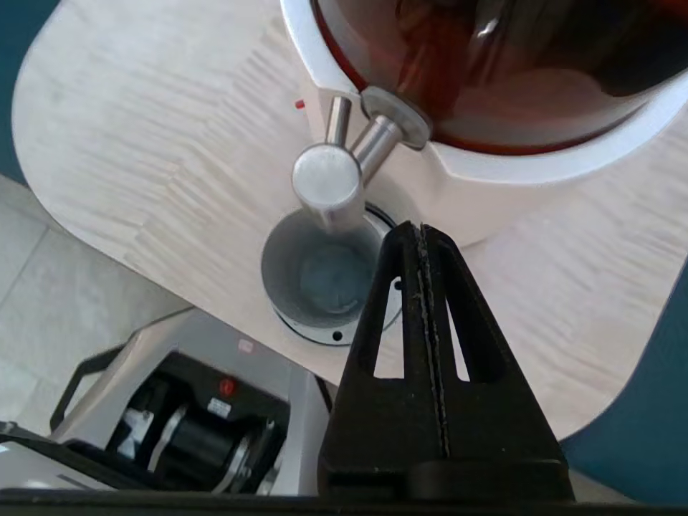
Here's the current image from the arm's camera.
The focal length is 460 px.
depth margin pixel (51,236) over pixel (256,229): 81.4 centimetres
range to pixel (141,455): 97.6 centimetres
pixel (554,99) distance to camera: 16.2 centimetres
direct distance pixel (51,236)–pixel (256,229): 106.3 centimetres
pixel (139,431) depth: 97.8 centimetres
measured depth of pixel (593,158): 19.8 centimetres
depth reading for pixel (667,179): 43.3 centimetres
